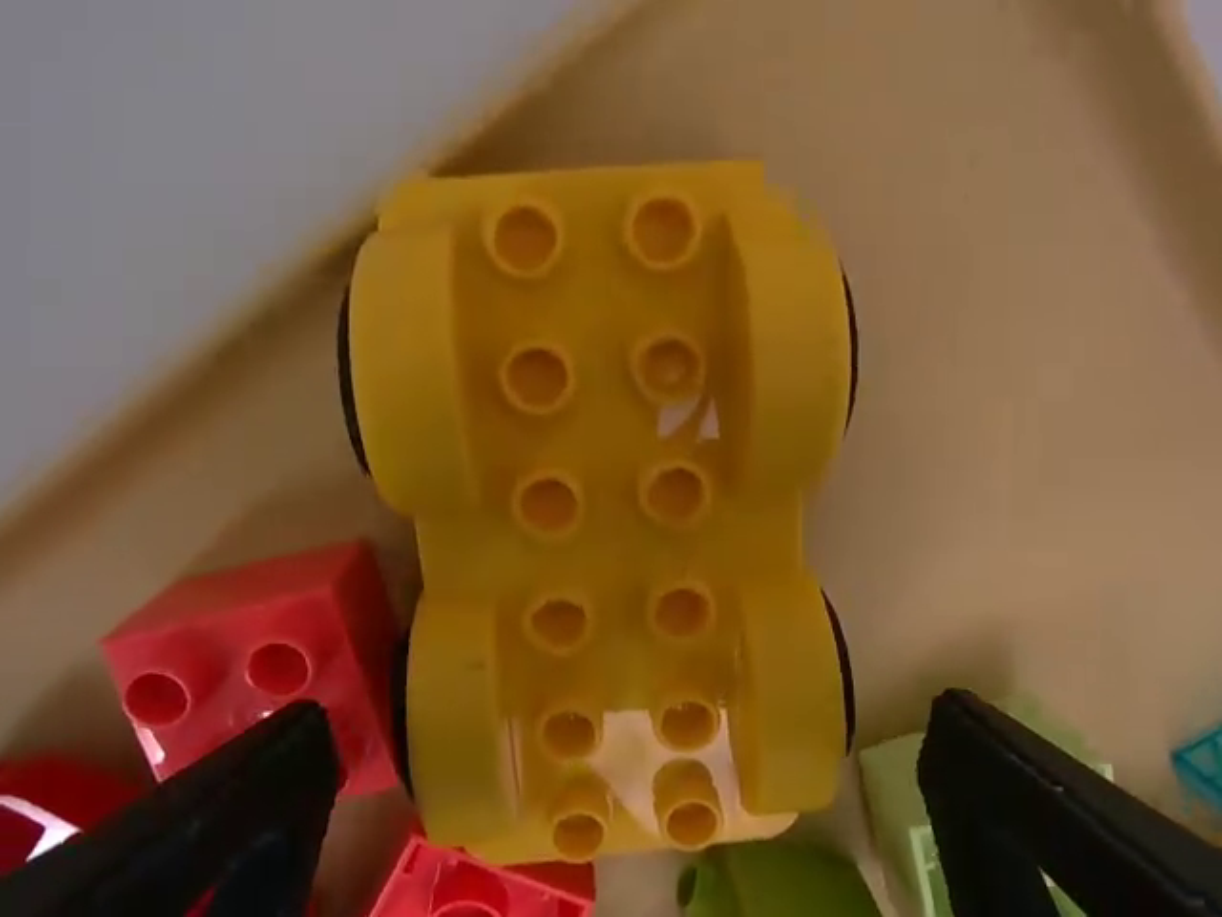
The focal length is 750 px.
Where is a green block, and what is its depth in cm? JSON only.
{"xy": [760, 877], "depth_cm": 12.5}
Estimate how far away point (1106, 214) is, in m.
0.115
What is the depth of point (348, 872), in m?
0.128
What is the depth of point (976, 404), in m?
0.121
